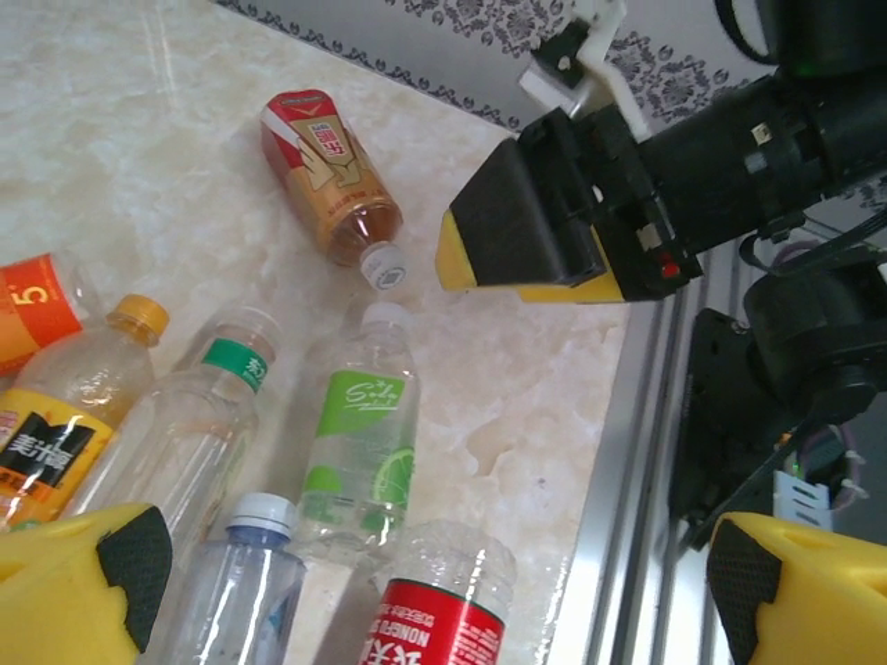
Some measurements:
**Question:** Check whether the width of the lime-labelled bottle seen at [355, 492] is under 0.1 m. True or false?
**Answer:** true

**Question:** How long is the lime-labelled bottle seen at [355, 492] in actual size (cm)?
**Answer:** 15.9

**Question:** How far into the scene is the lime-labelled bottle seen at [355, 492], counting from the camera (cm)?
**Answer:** 27.4

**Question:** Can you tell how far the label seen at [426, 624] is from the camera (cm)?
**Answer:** 24.3

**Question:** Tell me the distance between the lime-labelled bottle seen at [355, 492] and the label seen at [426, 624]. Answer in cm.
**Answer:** 6.9

